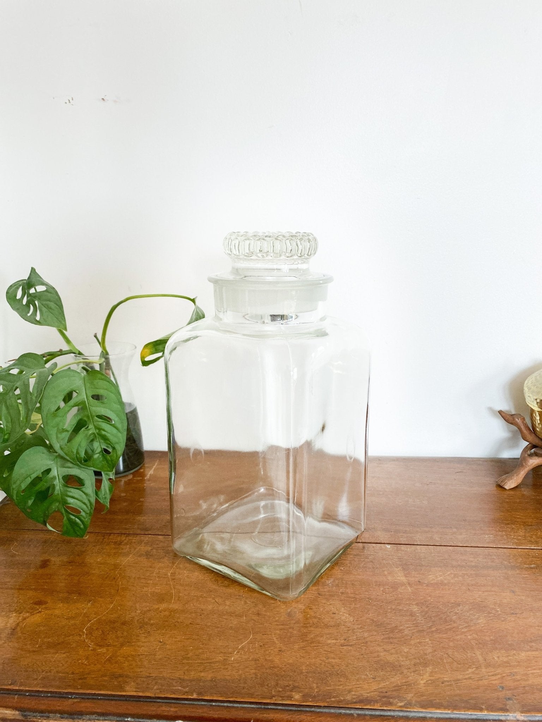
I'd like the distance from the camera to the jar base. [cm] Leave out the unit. 73.2
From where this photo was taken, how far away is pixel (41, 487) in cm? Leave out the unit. 71.7
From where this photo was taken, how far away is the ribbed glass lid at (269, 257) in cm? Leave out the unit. 69.1
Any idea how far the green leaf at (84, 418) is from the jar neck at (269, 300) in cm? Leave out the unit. 21.3
